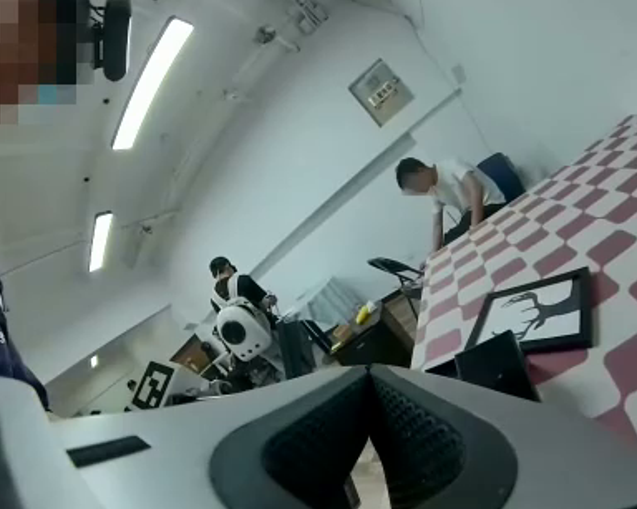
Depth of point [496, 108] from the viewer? Roughly 1.52 m.
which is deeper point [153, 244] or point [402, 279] Point [153, 244].
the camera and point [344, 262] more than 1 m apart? Yes.
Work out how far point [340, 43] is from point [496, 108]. Roughly 1.71 m.
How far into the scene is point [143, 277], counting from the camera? Roughly 4.52 m.
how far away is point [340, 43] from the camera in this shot Roughly 2.12 m.
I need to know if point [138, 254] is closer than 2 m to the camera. No.
